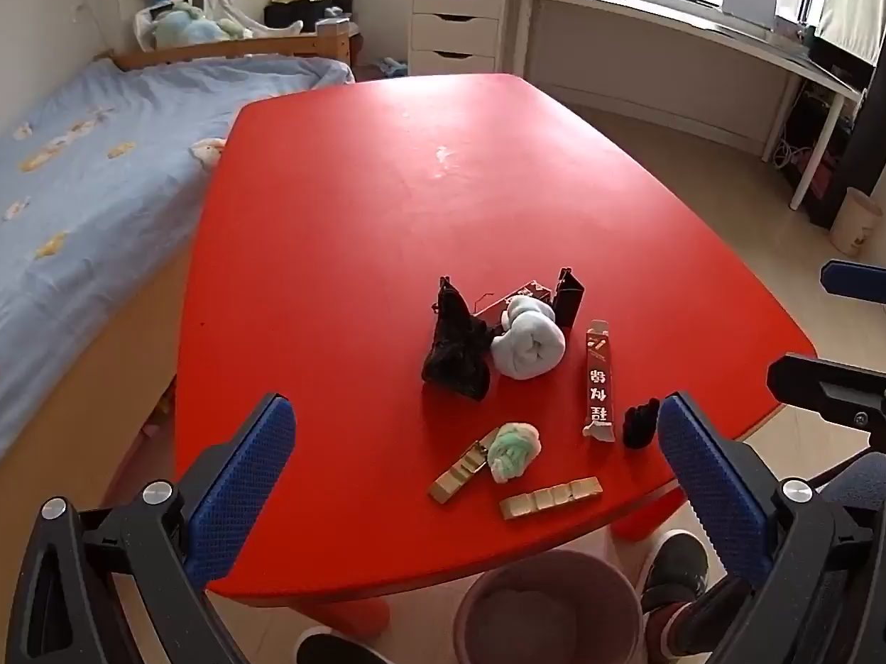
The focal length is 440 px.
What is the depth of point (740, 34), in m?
1.335
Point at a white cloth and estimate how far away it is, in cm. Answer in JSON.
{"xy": [529, 346], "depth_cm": 26.5}
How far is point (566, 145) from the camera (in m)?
0.555
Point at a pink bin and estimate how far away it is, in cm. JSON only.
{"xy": [584, 583], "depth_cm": 44.6}
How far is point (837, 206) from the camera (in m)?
1.337
